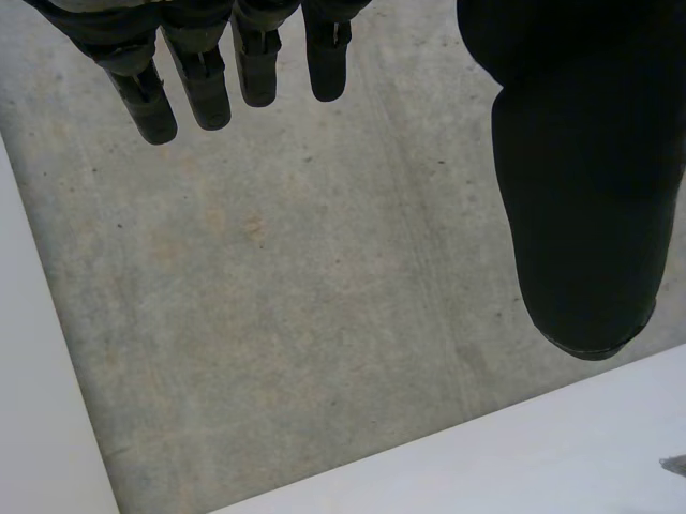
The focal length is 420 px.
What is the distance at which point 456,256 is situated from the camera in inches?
27.62

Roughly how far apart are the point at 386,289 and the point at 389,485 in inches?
11.38

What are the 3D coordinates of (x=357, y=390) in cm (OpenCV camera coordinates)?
(2.2, 21.1, 68.4)

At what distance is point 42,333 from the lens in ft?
1.915

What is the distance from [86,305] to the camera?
2.109 feet

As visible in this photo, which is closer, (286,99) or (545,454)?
(545,454)

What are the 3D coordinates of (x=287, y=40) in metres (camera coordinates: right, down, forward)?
(-0.091, -0.356, 0.675)

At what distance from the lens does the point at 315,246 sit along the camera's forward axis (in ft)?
2.226

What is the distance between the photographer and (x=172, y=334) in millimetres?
656

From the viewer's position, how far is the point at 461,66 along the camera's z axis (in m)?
0.705

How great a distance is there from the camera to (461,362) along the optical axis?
2.301 ft

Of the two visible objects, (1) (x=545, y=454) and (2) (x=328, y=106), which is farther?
(2) (x=328, y=106)

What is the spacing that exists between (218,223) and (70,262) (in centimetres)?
23.1

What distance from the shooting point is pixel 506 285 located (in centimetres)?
71.0

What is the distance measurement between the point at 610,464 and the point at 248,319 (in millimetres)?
530

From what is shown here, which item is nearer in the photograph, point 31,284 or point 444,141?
point 31,284

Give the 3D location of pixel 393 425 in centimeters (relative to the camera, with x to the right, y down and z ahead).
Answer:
(8.2, 27.2, 68.9)

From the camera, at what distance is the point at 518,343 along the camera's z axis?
0.712 metres

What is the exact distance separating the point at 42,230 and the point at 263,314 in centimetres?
35.9

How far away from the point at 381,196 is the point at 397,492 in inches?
17.32

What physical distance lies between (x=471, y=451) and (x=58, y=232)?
2.308ft
